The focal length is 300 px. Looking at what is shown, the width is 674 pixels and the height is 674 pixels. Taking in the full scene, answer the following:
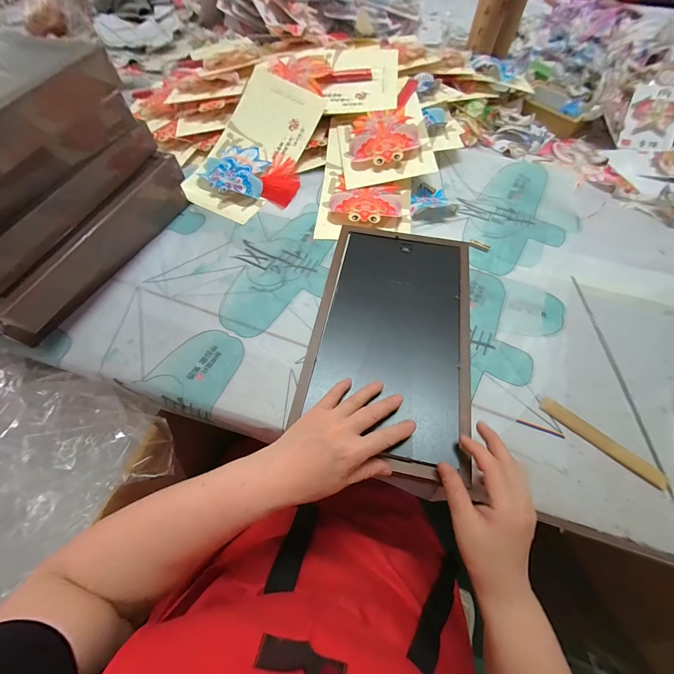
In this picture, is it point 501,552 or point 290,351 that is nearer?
point 501,552

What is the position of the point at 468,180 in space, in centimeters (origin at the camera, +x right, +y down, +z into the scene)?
(27.4, -32.5, 61.8)

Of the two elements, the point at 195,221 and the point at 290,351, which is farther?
the point at 195,221

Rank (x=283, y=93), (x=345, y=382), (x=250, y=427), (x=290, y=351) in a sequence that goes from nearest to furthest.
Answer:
(x=345, y=382), (x=250, y=427), (x=290, y=351), (x=283, y=93)

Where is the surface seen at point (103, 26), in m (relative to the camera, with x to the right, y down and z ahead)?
(-0.692, -0.917, 0.880)

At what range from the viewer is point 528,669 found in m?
0.23

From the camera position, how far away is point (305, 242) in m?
0.53

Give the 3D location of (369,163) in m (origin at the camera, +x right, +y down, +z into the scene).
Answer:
(0.064, -0.340, 0.582)

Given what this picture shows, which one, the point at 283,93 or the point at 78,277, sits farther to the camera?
the point at 283,93

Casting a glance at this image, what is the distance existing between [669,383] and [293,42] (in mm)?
1011

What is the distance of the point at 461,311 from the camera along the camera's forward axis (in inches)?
15.89

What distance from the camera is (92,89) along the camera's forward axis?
406mm

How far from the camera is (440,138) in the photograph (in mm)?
620

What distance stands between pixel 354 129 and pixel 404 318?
0.45 m

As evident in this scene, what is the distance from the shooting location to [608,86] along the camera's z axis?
0.64m

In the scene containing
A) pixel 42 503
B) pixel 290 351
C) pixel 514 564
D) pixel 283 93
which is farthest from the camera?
pixel 283 93

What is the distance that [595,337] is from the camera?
1.433ft

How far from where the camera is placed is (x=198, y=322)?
0.45 metres

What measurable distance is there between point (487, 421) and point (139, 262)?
59.4 centimetres

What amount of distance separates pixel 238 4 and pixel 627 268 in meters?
1.19

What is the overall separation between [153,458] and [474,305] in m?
0.54

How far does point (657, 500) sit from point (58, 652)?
566mm

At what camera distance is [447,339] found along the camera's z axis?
382 millimetres
